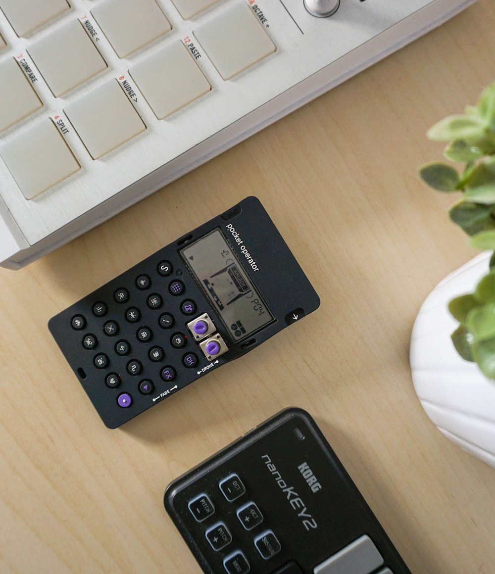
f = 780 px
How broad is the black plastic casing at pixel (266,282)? That'd be about 0.060 m.
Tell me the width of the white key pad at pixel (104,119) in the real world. Around 0.029 m, I'd say.
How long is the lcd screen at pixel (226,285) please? About 0.050 m, I think.
